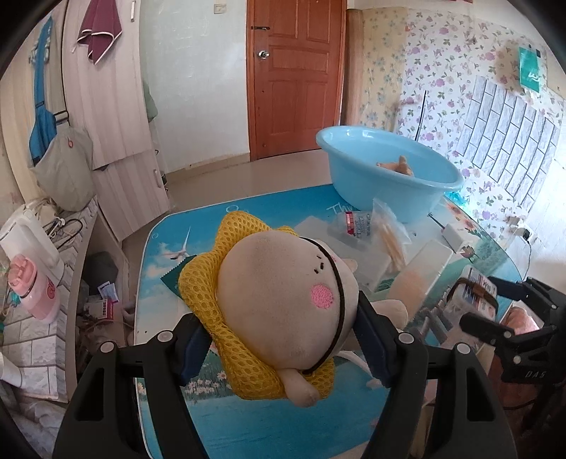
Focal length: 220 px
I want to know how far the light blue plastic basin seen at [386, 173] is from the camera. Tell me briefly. About 8.5 inches from the camera.
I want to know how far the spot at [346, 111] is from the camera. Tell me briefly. About 64.3 inches from the camera.
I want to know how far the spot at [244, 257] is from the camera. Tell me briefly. About 3.7 inches from the camera.
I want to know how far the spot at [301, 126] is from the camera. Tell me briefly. About 65.3 inches from the camera.
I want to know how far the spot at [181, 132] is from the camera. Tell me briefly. About 48.8 inches from the camera.
